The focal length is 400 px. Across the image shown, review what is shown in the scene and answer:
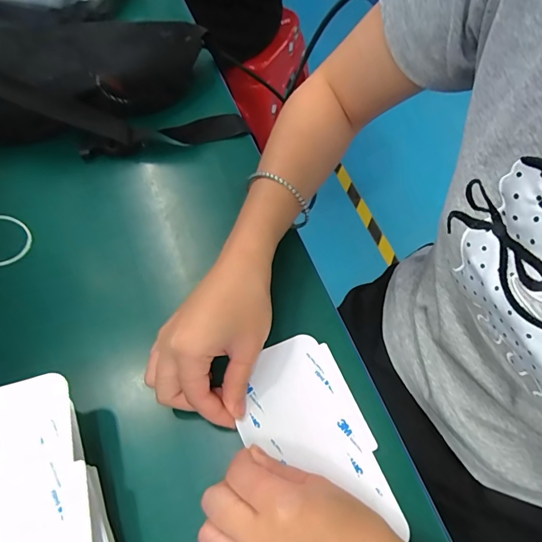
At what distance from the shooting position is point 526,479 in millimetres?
332

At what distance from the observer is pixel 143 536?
0.851ft

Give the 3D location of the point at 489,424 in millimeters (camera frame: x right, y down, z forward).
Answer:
(199, 140, 346)

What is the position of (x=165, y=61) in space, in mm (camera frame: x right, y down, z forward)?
(-115, -231, 463)

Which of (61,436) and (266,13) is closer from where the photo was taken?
(61,436)

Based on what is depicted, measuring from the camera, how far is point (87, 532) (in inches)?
8.70

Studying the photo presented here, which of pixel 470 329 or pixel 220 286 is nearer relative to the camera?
pixel 220 286

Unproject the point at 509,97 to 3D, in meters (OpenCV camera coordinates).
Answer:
(0.129, -0.093, 0.214)

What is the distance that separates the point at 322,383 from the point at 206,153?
0.28m

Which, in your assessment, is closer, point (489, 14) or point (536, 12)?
point (536, 12)

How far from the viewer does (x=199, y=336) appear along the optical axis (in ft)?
0.85

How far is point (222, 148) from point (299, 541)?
369 millimetres

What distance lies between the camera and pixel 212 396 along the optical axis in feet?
0.90

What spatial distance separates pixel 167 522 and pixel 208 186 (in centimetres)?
29.7

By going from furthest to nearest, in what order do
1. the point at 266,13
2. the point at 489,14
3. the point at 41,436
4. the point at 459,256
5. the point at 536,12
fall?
the point at 266,13
the point at 459,256
the point at 41,436
the point at 489,14
the point at 536,12

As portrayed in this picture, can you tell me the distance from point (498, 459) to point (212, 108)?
0.47 m

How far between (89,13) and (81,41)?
0.392ft

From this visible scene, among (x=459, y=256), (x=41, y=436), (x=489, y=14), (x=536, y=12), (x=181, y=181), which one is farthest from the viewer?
(x=181, y=181)

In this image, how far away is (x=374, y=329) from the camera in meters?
0.46

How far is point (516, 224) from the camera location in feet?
0.73

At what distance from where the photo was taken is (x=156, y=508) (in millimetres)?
267

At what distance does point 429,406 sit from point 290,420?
17.0 centimetres

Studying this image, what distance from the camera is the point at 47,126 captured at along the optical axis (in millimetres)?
429
